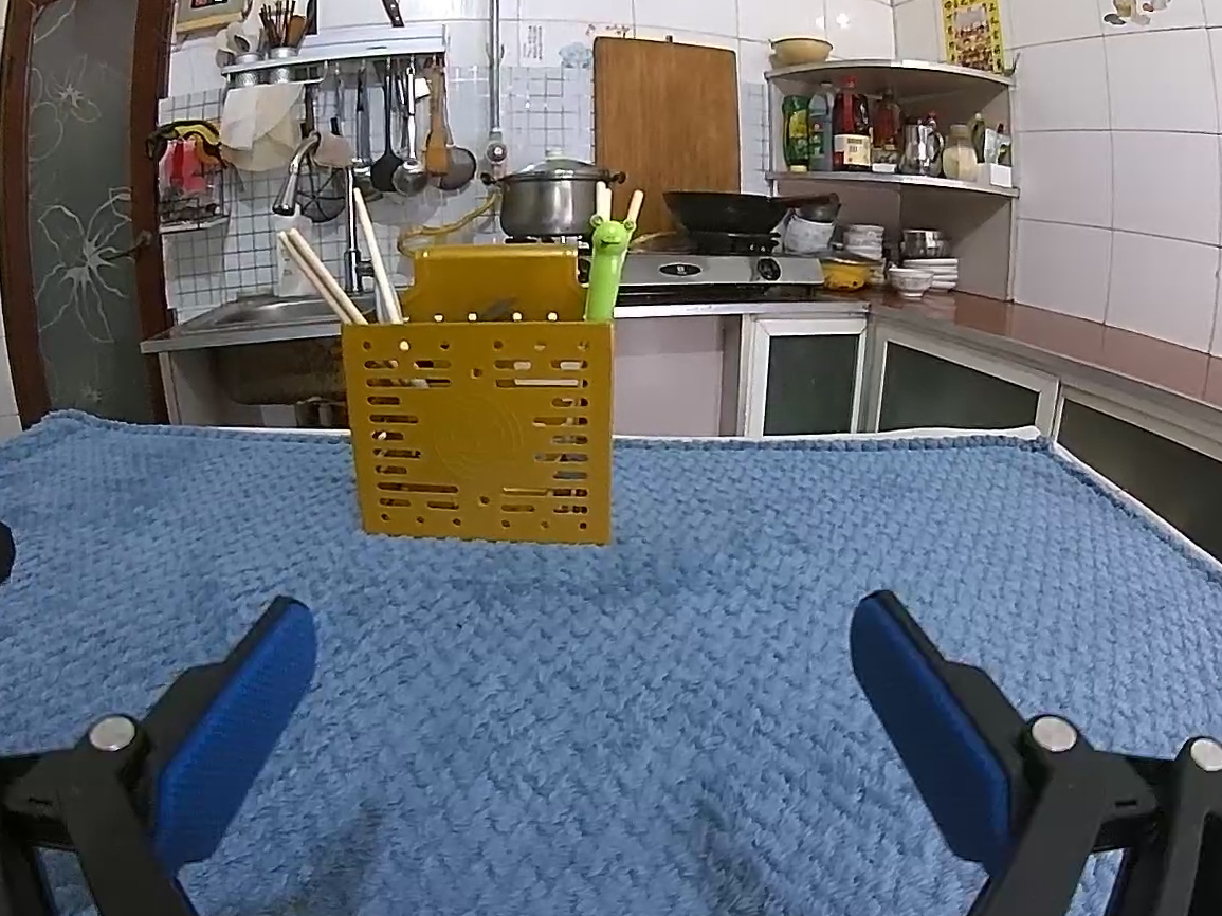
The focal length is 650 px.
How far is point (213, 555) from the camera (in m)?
0.34
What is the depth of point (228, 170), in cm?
148.7
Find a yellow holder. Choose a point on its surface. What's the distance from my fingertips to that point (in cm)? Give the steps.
Where the fingertips would meet: pixel (584, 586), depth ~ 12.9 cm
Yellow holder: pixel (480, 415), depth ~ 35.6 cm
Forward = object depth - fingertip depth = 35.6 - 12.9 = 22.7 cm
Right of the fingertips ~ -5.5 cm
Down from the fingertips ~ -3.2 cm
Distance = sqrt(forward**2 + right**2 + down**2) = sqrt(22.7**2 + (-5.5)**2 + (-3.2)**2) = 23.6 cm
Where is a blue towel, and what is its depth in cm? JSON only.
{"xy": [580, 811], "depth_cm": 18.9}
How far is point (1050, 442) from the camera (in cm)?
48.5
